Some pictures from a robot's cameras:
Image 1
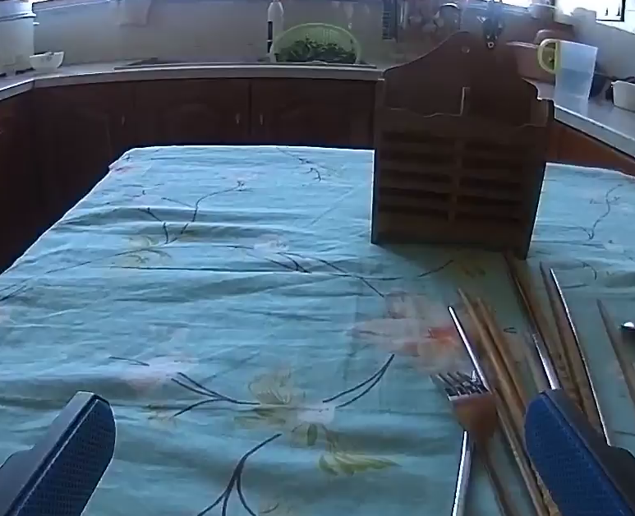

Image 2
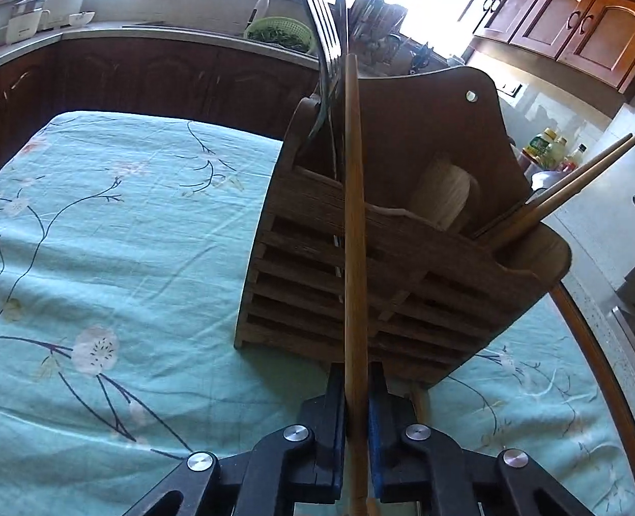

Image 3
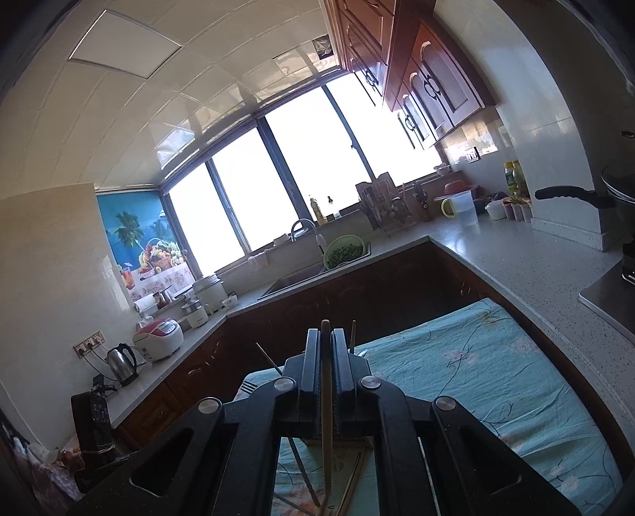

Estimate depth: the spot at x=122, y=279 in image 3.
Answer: Looks like 137.2 cm.
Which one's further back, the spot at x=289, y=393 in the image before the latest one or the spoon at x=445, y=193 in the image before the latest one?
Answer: It would be the spot at x=289, y=393 in the image before the latest one.
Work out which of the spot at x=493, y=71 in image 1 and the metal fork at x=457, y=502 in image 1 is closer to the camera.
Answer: The metal fork at x=457, y=502 in image 1, I think.
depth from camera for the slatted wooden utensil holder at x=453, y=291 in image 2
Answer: Roughly 14.4 cm.
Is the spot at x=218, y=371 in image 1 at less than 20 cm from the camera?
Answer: No
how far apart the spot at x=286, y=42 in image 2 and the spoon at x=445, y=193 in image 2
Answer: It's about 143.7 cm.
